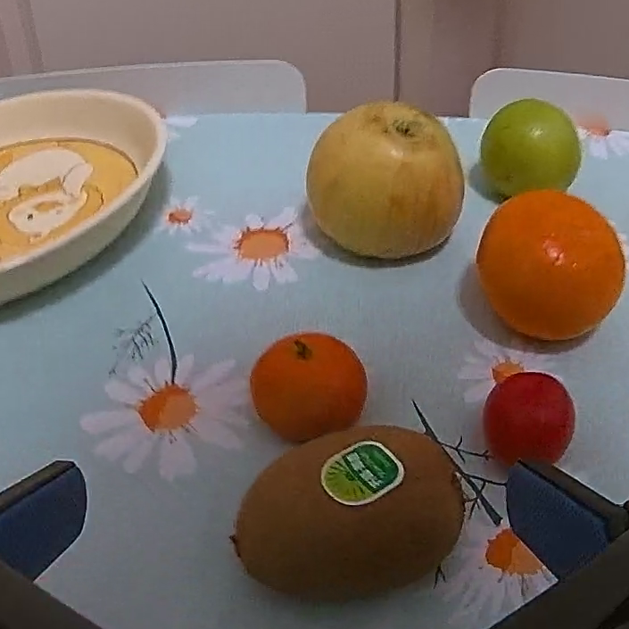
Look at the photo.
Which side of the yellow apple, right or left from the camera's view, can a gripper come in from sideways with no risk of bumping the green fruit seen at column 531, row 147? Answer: Left
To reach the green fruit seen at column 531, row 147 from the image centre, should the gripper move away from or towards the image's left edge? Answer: Away from
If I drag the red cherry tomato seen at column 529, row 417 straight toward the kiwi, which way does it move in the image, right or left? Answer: Left
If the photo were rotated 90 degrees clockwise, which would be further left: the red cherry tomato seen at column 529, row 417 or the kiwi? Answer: The kiwi
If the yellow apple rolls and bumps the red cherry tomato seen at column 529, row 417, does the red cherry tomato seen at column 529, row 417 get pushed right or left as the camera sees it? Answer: Right
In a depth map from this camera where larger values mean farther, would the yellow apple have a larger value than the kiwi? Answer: Yes
